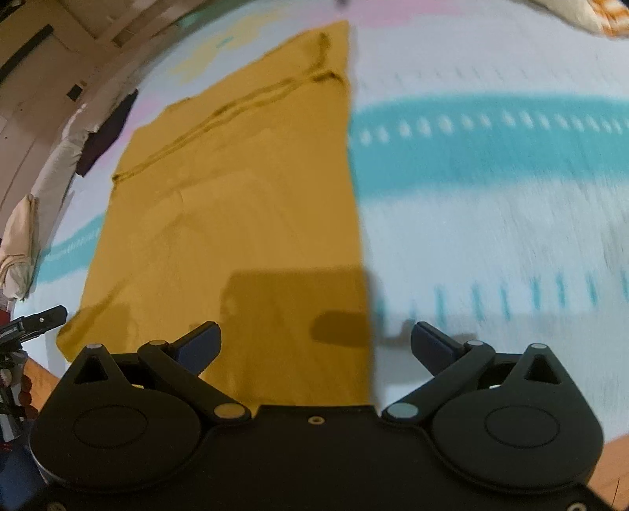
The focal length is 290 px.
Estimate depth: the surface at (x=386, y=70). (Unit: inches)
9.1 in.
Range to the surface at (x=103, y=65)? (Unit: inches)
31.9 in.
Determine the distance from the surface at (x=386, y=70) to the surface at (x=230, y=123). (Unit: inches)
6.8 in.
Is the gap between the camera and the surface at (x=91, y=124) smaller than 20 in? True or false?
False.
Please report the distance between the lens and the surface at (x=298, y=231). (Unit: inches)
7.7 in.
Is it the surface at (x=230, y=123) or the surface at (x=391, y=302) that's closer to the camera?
The surface at (x=391, y=302).
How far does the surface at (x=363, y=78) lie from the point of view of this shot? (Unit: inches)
9.4 in.
